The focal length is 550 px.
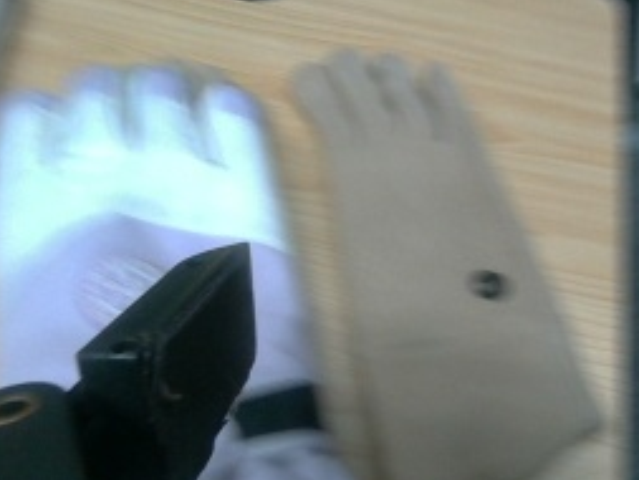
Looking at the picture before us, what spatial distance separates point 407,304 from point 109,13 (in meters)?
0.277

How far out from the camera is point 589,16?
36.4 centimetres

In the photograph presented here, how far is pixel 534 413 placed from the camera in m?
0.186

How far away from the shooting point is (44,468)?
0.186 feet

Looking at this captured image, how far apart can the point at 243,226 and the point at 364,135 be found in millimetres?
94

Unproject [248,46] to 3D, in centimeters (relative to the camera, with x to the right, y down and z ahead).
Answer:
(-4.1, -11.7, 34.3)

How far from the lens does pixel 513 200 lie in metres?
0.263

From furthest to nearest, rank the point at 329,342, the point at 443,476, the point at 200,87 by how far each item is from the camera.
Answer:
1. the point at 200,87
2. the point at 329,342
3. the point at 443,476

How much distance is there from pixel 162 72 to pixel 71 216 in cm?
9.7

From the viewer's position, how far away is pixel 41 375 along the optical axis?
0.170 metres

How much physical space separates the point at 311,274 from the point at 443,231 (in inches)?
2.37

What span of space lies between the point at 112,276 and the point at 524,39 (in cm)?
29.5

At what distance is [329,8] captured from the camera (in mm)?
369

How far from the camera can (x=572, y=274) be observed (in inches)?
9.27

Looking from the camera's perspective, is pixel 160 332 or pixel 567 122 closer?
pixel 160 332

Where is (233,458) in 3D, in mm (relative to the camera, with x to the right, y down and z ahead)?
(-23, 61, 155)

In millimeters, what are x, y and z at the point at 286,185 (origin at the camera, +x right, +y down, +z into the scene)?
(-15, -26, 273)

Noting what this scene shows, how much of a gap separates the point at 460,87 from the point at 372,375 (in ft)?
0.632

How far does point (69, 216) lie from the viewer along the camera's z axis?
196 millimetres

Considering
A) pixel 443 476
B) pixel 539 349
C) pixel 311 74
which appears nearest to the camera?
pixel 443 476

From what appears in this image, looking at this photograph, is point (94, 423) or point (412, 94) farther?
point (412, 94)

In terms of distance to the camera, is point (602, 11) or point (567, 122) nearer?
point (567, 122)

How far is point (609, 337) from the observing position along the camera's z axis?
0.705ft
